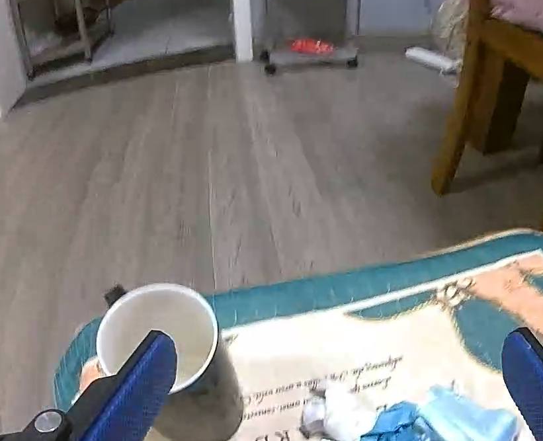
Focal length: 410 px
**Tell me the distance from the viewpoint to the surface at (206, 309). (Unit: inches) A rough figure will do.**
10 inches

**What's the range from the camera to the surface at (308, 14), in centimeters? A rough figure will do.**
143 centimeters

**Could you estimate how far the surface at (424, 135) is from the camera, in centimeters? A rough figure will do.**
105 centimeters

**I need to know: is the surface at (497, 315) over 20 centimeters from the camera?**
yes

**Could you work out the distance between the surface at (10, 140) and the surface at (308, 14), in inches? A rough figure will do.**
48 inches

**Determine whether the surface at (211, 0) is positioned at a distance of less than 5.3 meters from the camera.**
yes

